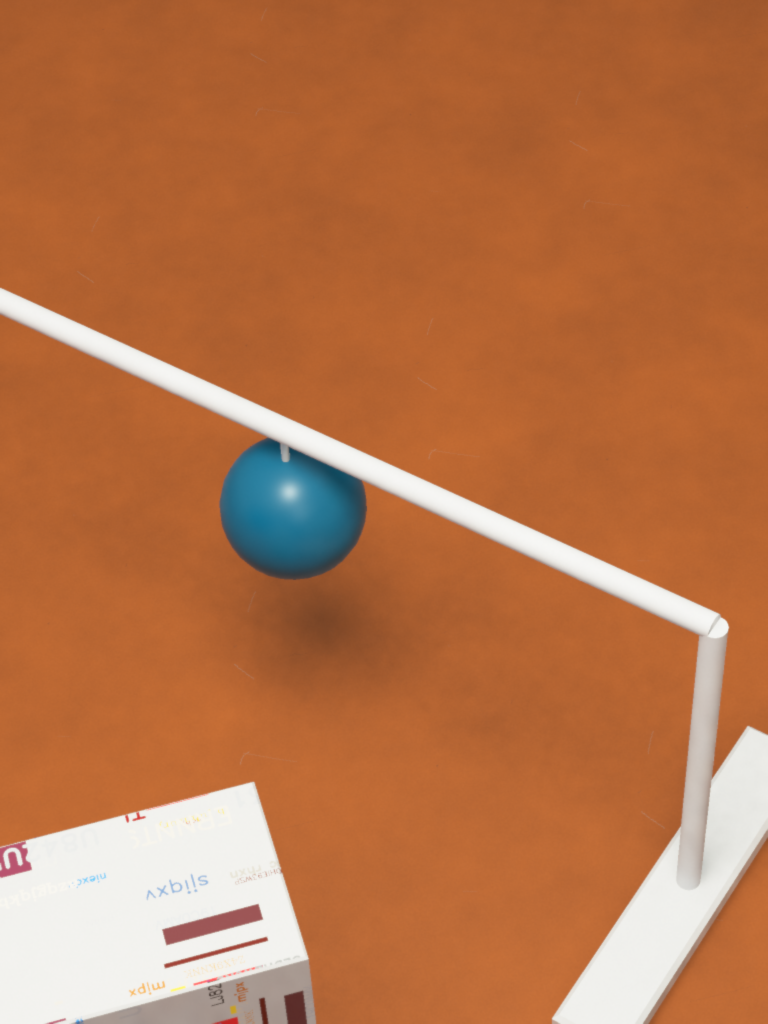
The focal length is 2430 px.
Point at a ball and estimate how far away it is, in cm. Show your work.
Location: (290, 512)
Endpoints: (223, 486), (354, 546)
Span in the image = sqrt((354 - 223)^2 + (546 - 486)^2) = 144 px
Real span ≈ 5.5 cm
Distance = focal length * real span / span in the image = 2430 * 5.5 / 144 = 92.8 cm
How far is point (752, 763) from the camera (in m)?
0.990
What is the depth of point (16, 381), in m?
1.166
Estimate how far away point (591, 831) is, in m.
0.985
